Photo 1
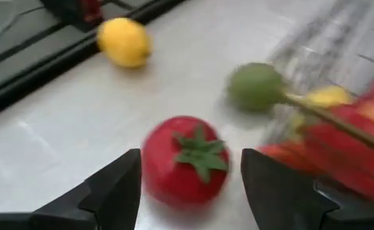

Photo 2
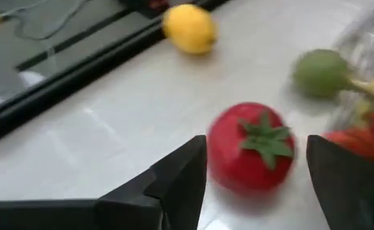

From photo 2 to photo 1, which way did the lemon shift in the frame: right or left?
left
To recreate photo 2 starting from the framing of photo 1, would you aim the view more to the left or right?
left
